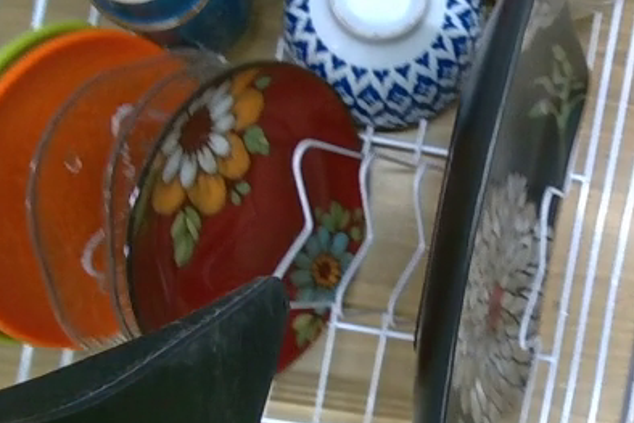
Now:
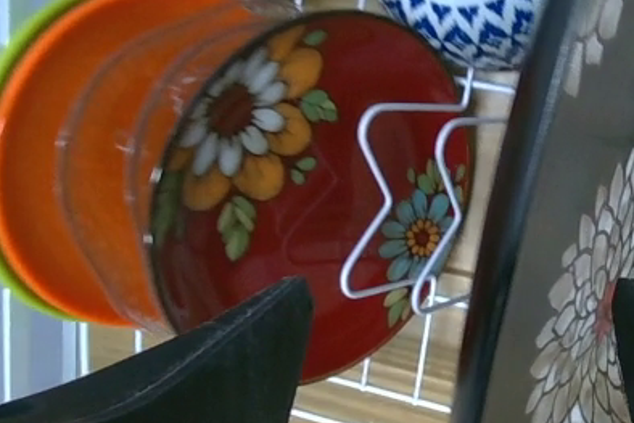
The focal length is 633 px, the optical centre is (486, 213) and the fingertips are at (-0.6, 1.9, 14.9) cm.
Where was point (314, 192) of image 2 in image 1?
[246, 214]
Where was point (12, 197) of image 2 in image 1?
out of view
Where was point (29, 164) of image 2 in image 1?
out of view
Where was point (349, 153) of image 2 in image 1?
[275, 185]
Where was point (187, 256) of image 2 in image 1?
[148, 252]
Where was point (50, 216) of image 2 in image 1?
[9, 227]
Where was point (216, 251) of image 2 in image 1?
[168, 254]
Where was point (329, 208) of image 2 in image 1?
[255, 231]
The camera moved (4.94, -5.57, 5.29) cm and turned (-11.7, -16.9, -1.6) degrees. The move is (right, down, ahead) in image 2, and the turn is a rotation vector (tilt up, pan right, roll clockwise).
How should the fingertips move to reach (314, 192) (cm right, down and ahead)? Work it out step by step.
Same point in image 1: (246, 214)
Lens distortion: small
With the camera's turn undone = (246, 214) rotated by (11.7, 16.9, 1.6) degrees = (443, 82)
Disparity in x = 443 - 314 = 129 px
Pixels from centre = 443 - 486 = -43 px
Depth = (focal length * move right - pixels from centre * move ahead) / disparity = (633 * 4.94 - (-43) * 5.29) / 129 = (3127.02 - (-227.47)) / 129 = 3354.49 / 129 = 26.0 cm
Right of the camera = (x - centre x) * depth / focal length = (314 - 486) * 26.0 / 633 = -7.1 cm
Down from the camera = (y - centre y) * depth / focal length = (192 - 213) * 26.0 / 633 = -0.9 cm
Offset = (right, down, depth) - fingertips = (-7.1, -0.9, 26.0) - (-0.6, 1.9, 14.9) = (-6.5, -2.8, 11.1) cm
Between the fingers? no
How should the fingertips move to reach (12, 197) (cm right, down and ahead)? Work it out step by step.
Same point in image 1: out of view, so can't triangulate
Depth by eye ~ 21.7 cm
Right of the camera ~ -16.5 cm
Down from the camera ~ -0.6 cm
Offset = (right, down, depth) - fingertips = (-16.5, -0.6, 21.7) - (-0.6, 1.9, 14.9) = (-15.9, -2.5, 6.8) cm
Between the fingers? no
